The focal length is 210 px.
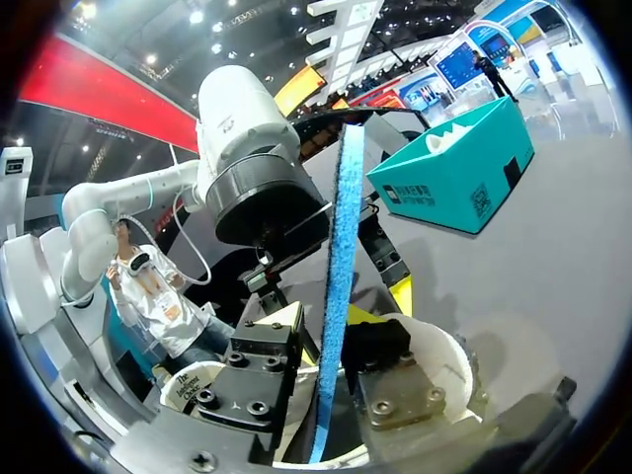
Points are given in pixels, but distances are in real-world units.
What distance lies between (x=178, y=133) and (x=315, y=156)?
480.7cm

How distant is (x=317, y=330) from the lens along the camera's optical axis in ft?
1.125

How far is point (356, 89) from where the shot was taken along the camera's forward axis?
595.2 centimetres

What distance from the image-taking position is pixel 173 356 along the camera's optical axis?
33.21 inches

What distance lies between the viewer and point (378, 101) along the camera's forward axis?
5.797 m

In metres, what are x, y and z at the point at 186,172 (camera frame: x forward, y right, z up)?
(0.530, -0.410, 0.168)

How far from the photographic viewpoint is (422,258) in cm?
32.5

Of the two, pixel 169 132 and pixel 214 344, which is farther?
pixel 169 132

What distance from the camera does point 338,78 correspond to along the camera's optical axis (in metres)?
5.773

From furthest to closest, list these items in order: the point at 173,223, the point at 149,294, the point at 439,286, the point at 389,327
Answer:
1. the point at 173,223
2. the point at 149,294
3. the point at 439,286
4. the point at 389,327

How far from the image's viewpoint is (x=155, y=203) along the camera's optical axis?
1.464 ft

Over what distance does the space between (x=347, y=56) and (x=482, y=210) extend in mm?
7638

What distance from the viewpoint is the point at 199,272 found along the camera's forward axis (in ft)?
8.345

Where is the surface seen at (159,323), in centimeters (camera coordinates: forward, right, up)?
(86.2, -94.4, -56.5)

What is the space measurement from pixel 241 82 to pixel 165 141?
6.255 m

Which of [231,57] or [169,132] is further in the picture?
[169,132]

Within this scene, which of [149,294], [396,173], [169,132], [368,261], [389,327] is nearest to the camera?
[389,327]

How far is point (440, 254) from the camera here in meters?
0.296

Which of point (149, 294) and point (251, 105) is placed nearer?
point (251, 105)

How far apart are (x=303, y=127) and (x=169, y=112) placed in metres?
4.381

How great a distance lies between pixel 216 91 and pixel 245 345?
0.882 feet

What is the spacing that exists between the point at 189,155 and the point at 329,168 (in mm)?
5393

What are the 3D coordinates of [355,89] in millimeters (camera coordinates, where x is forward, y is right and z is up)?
(5958, 1177, 4693)
